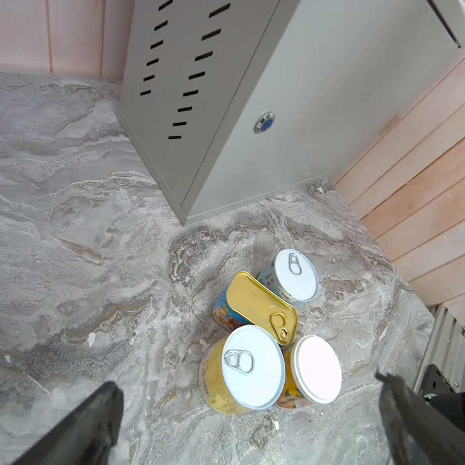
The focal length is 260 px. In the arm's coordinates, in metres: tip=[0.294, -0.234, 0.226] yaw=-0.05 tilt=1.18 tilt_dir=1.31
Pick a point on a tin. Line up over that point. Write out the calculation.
Tin: at (242, 367)
Spot straight below the gripper: (138, 437)
Offset right in the image ≈ 0.077 m
Offset up in the image ≈ 0.052 m
Image right, in the arm's axes = (cos(yaw), sin(yaw)) = (cos(-0.05), sin(-0.05)) = (0.999, -0.050)
Image up, in the arm's axes = (-sin(yaw), cos(yaw)) = (0.050, 0.999)
Move = offset right × image right + offset up × image up = 0.077 × (0.999, -0.050) + 0.052 × (0.050, 0.999) = (0.080, 0.048) m
Target = tip + move = (0.294, -0.234) + (0.080, 0.048) = (0.374, -0.186) m
Distance to move = √(0.080² + 0.048²) = 0.093 m
Lined up before moving (within 0.02 m)? 0.093 ≥ 0.02, so no
